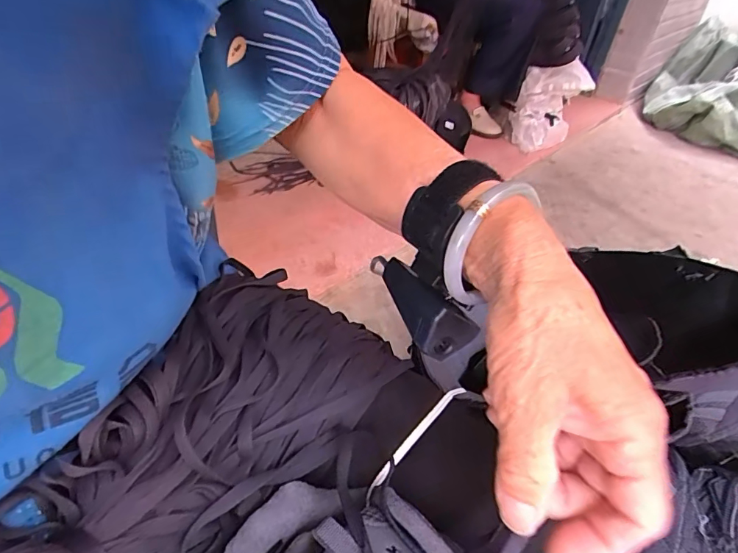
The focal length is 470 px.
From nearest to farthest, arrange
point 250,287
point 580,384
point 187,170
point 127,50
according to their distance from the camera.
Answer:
point 580,384, point 127,50, point 187,170, point 250,287

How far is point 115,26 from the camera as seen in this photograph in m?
0.189

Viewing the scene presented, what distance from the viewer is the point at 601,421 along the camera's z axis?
6.97 inches

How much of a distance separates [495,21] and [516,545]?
169.2 centimetres

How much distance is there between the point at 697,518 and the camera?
542 millimetres

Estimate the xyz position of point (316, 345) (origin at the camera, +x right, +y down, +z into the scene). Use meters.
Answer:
(-0.036, 0.047, 0.318)

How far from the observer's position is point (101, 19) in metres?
0.184

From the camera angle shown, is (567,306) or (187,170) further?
(187,170)

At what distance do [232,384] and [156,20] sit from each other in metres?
0.190

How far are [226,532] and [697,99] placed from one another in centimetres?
271.2

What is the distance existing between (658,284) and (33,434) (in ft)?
1.257

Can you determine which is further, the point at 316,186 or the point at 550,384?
the point at 316,186

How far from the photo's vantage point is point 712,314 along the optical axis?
28.3 cm

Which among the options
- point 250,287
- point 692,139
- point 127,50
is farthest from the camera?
point 692,139

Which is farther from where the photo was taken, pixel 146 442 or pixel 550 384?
pixel 146 442

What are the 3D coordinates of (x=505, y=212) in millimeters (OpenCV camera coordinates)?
(62, -29, 213)

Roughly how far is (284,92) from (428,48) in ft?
5.303

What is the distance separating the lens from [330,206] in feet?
4.007

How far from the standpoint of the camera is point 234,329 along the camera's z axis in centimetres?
30.7

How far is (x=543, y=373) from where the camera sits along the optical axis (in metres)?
0.178

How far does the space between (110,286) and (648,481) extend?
0.837 feet

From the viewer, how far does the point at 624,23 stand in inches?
86.37

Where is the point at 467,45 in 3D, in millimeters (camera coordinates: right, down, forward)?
(328, -766, 1550)
